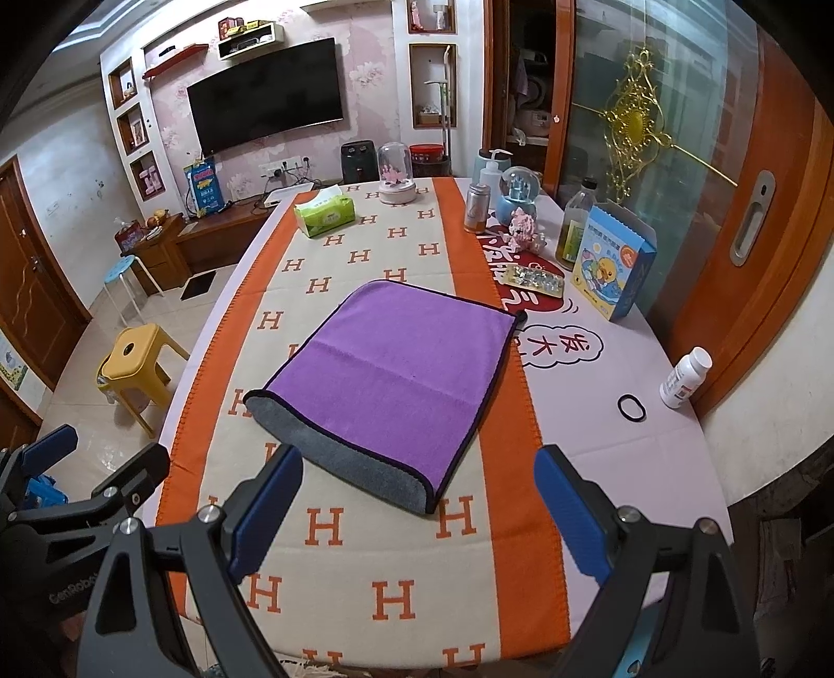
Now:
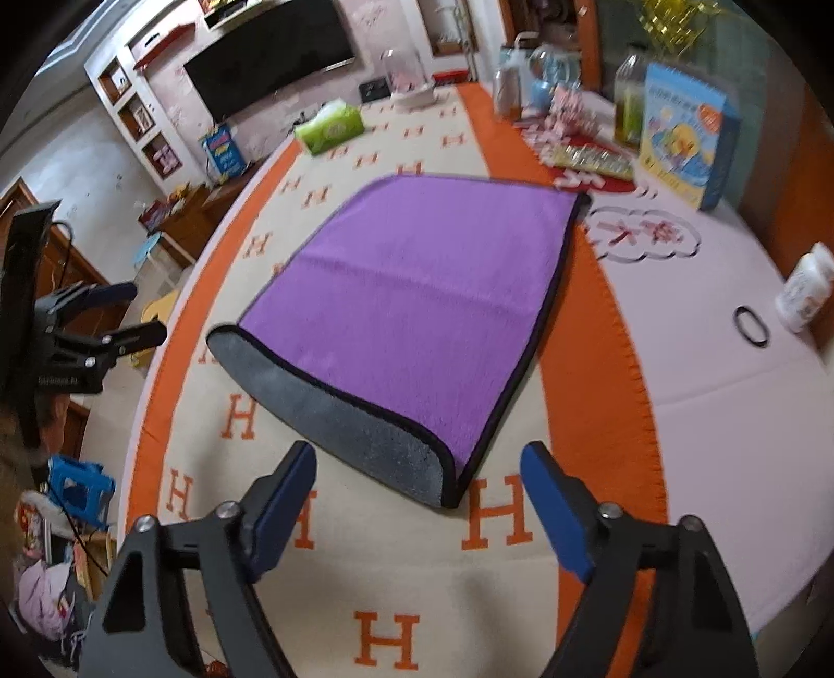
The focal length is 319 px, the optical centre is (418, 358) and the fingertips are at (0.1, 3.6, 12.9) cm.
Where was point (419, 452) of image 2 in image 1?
[412, 483]
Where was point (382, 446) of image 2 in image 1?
[391, 480]
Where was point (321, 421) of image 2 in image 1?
[348, 465]
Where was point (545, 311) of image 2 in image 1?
[484, 404]
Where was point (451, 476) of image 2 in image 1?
[431, 496]
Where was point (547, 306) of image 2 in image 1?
[485, 401]
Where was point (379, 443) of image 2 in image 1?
[389, 478]
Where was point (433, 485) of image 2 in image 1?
[421, 501]
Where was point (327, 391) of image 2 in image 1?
[349, 446]
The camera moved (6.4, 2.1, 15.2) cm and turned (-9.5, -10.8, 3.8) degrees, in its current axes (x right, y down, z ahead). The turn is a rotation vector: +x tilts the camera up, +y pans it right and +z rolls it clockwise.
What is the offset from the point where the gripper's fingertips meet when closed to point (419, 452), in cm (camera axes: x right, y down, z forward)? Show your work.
Same point in image 1: (412, 483)
Lens distortion: small
Without the rotation = (412, 483) rotated by (9.5, 10.8, -3.8) degrees = (478, 425)
Parallax in x = 478 - 419 = 59 px
Pixels from centre = 478 - 418 = 60 px
Depth = (focal length * move right - pixels from centre * move ahead) / parallax = (319 * 6.4 - 60 * 15.2) / 59 = (2041.6 - 912) / 59 = 1129.6 / 59 = 19.1 cm
Right of the camera = (x - centre x) * depth / focal length = (419 - 418) * 19.1 / 319 = 0.1 cm
Down from the camera = (y - centre y) * depth / focal length = (452 - 358) * 19.1 / 319 = 5.6 cm
From the fingertips = (right, down, depth) - fingertips = (0.1, 5.6, 19.1) - (0.1, 3.6, 12.9) = (0.0, 2.0, 6.2) cm
Between the fingers? no
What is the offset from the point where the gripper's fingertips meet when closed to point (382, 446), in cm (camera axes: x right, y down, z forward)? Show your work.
Same point in image 1: (391, 480)
Lens distortion: small
Without the rotation = (391, 480) rotated by (9.5, 10.8, -3.8) degrees = (457, 422)
Parallax in x = 457 - 382 = 75 px
Pixels from centre = 457 - 418 = 39 px
Depth = (focal length * move right - pixels from centre * move ahead) / parallax = (319 * 6.4 - 39 * 15.2) / 75 = (2041.6 - 592.8) / 75 = 1448.8 / 75 = 19.3 cm
Right of the camera: about -2.3 cm
Down from the camera: about 5.5 cm
From the fingertips = (right, down, depth) - fingertips = (-2.3, 5.5, 19.3) - (0.1, 3.6, 12.9) = (-2.4, 1.9, 6.4) cm
Between the fingers? no
